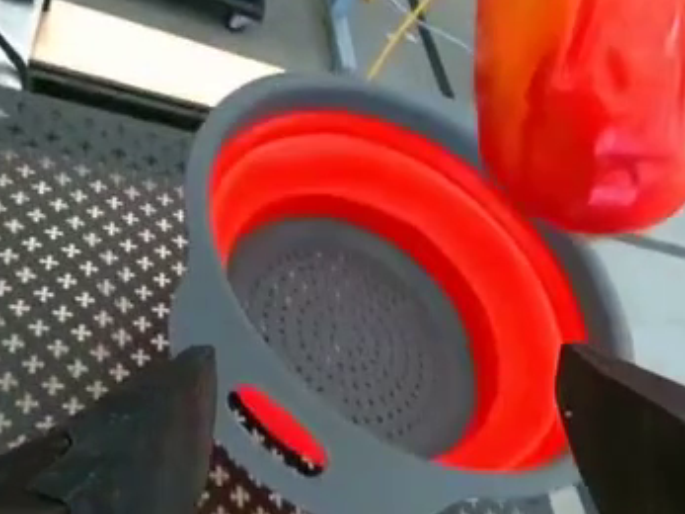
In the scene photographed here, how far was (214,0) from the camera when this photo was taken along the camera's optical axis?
2.12 m

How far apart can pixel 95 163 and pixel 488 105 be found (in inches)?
8.31

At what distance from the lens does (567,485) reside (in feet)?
0.69

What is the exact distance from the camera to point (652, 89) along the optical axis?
0.14m

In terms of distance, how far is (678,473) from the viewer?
0.08m

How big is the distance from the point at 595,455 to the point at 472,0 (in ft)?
12.03

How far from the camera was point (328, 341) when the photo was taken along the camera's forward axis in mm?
306

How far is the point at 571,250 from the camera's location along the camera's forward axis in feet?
1.02

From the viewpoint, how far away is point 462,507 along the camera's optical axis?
0.934ft

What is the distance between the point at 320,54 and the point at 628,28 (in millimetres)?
2355

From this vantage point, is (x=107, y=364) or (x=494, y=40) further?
(x=107, y=364)

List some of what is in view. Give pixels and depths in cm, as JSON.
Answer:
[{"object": "red bowl", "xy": [283, 198], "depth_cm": 31.2}, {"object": "fruit", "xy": [636, 48], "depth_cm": 13.5}]

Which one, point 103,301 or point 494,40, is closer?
point 494,40

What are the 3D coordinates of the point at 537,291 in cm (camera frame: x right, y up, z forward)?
(9.7, -1.7, 31.8)

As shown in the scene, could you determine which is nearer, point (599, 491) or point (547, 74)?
point (599, 491)

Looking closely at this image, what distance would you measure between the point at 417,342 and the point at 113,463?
274mm

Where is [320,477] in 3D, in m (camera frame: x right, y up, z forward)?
(-0.006, -0.060, 0.174)

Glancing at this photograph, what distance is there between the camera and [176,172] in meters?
0.32
